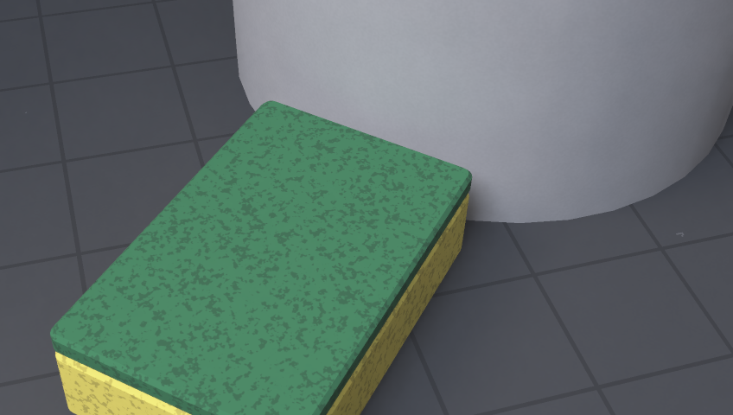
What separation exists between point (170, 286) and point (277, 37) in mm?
87

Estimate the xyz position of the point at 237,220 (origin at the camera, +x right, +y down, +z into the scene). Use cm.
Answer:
(-3.1, 0.3, 25.7)

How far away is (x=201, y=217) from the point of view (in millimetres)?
258

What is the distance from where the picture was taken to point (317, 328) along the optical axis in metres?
0.23

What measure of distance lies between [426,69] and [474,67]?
1.2 centimetres

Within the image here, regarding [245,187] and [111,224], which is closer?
[245,187]

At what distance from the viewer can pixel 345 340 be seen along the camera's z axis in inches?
9.15

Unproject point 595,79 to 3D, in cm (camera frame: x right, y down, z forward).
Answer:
(5.8, -3.2, 26.8)

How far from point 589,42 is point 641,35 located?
0.01 m

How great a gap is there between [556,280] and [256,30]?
110 mm

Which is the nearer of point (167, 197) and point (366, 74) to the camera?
point (366, 74)

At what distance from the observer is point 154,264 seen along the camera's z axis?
0.807ft

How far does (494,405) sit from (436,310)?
0.105 ft

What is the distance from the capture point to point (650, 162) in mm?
301

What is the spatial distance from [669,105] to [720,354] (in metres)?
0.07

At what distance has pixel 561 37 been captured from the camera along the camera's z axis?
25.7 centimetres

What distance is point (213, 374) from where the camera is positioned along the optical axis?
0.735 ft

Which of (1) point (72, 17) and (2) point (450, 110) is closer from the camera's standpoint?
(2) point (450, 110)

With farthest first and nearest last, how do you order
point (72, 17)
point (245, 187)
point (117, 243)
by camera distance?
point (72, 17), point (117, 243), point (245, 187)

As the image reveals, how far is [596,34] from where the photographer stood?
0.26m

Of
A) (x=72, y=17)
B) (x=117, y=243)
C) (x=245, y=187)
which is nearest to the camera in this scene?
(x=245, y=187)

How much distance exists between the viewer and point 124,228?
29.4cm

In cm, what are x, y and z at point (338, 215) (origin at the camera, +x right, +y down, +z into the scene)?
(-0.7, 0.2, 26.0)
